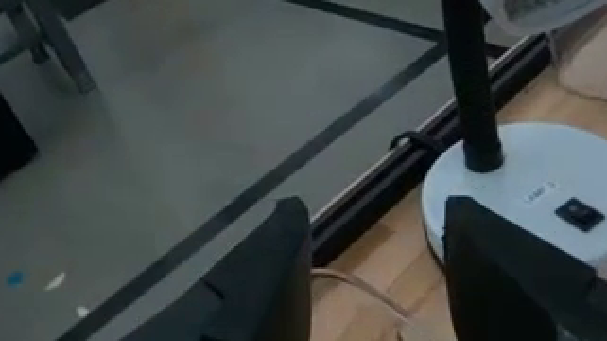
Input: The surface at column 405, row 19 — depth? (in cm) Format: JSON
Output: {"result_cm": 228.2}
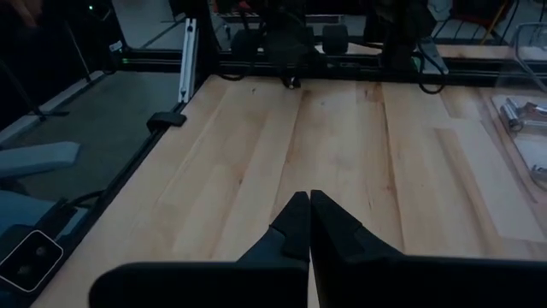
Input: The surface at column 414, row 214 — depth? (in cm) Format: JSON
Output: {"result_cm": 29.7}
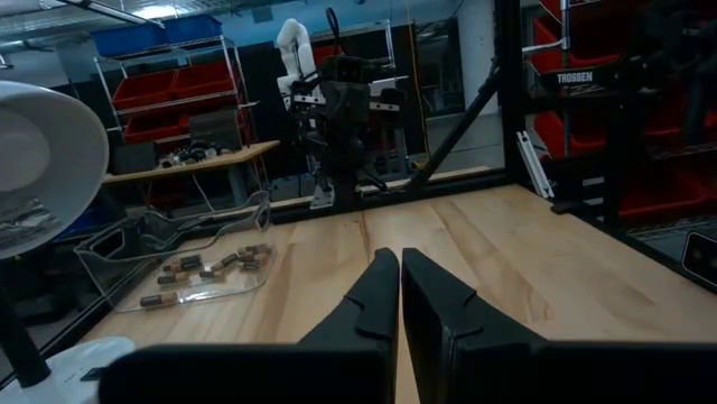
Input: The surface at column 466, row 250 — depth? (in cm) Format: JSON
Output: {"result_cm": 51.9}
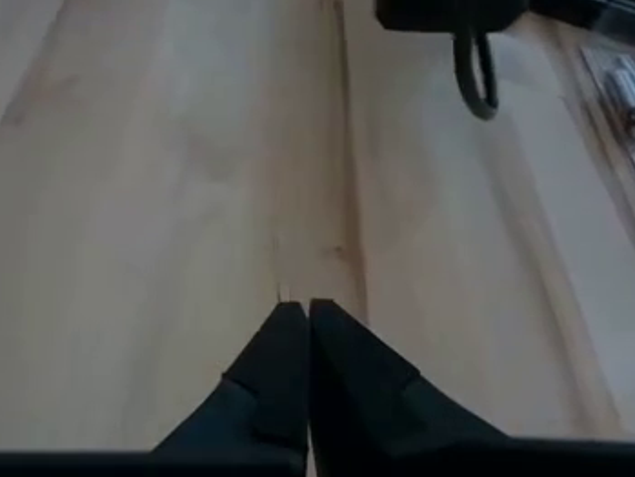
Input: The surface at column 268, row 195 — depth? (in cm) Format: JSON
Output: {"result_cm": 22.2}
